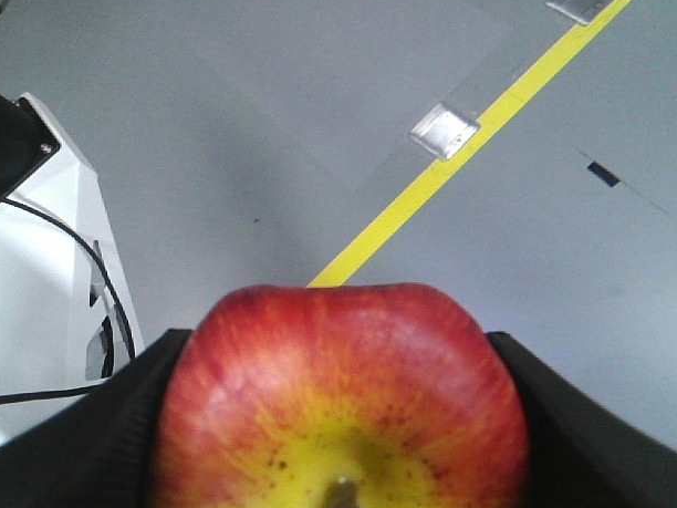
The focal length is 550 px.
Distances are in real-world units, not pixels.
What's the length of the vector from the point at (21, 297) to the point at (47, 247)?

About 5 centimeters.

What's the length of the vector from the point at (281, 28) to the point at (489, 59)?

About 59 centimeters.

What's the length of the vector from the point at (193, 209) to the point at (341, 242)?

About 39 centimeters.

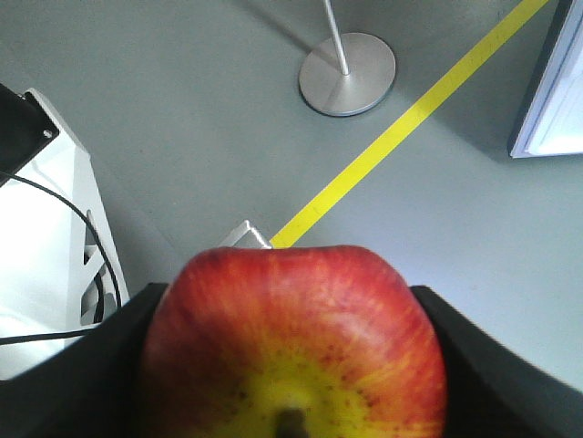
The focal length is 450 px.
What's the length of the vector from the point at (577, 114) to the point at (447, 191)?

About 34 centimeters.

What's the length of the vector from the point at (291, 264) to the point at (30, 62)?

About 195 centimeters.

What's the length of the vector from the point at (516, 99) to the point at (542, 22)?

About 26 centimeters.

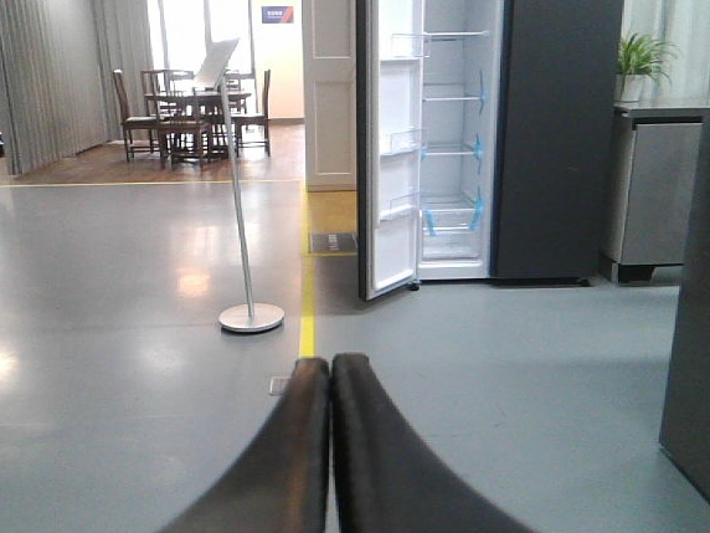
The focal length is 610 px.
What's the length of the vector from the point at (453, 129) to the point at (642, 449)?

About 193 centimeters.

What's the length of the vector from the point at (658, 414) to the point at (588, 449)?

About 31 centimeters.

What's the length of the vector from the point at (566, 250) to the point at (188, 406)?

About 185 centimeters.

